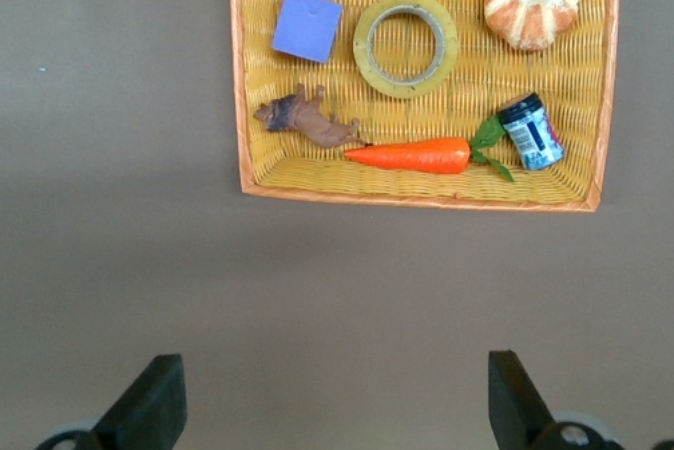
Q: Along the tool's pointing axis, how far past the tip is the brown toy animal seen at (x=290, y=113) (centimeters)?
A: 40.5 centimeters
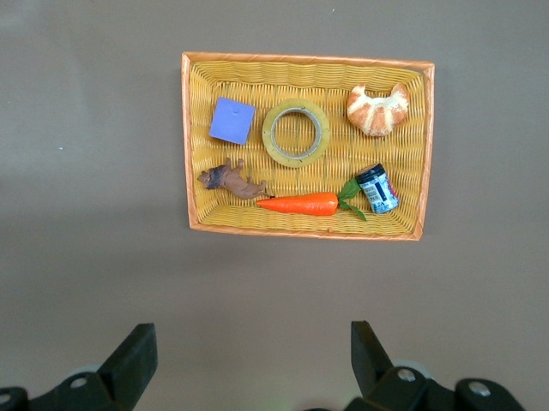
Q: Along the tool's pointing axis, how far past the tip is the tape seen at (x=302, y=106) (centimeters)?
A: 39.2 centimeters
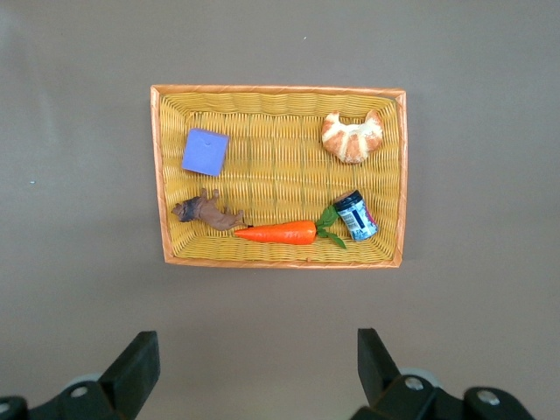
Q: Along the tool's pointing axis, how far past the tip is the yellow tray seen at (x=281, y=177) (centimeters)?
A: 44.4 centimeters
